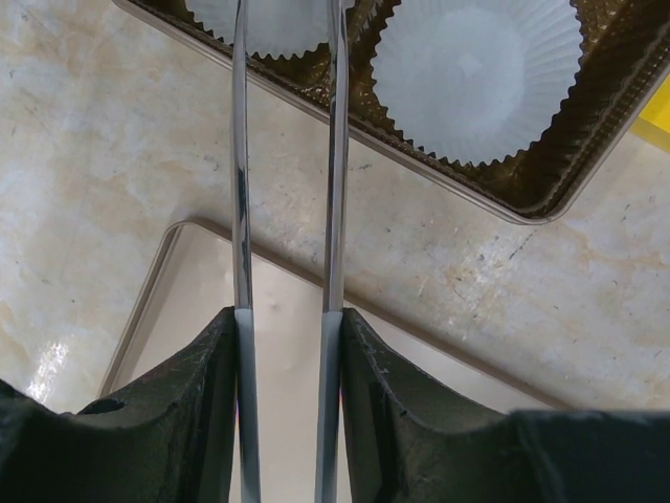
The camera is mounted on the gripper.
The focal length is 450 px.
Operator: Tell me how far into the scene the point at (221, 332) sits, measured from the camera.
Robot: 11.4 centimeters
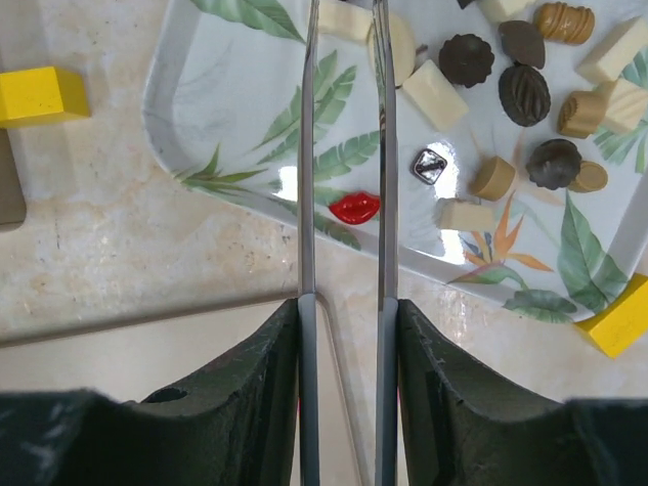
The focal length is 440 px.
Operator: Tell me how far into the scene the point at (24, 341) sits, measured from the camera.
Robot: 29.9 centimeters
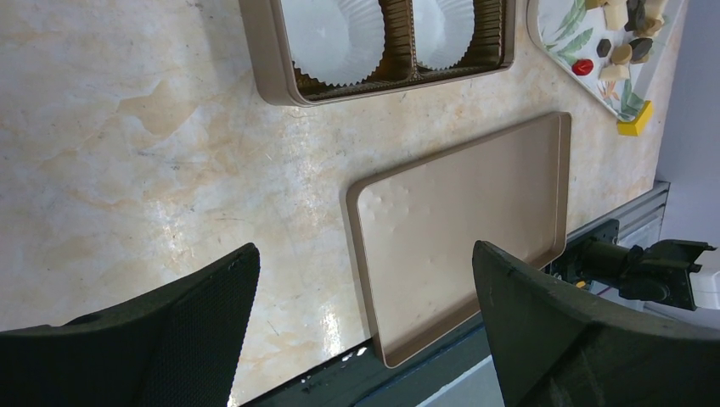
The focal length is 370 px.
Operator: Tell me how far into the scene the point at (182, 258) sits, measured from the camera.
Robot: 25.2 centimeters
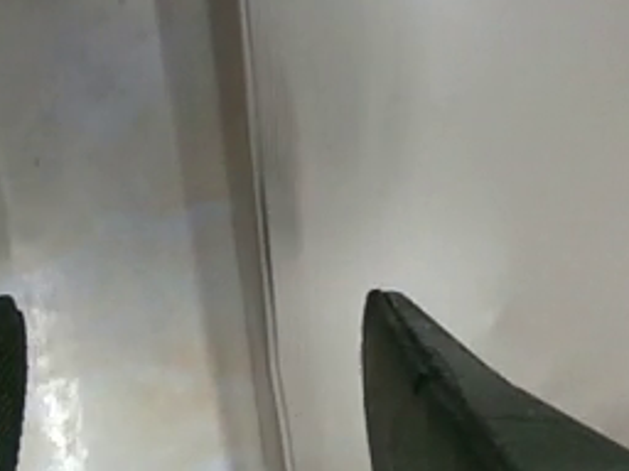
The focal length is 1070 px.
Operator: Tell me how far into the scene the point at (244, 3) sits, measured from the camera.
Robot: 13.6 centimeters
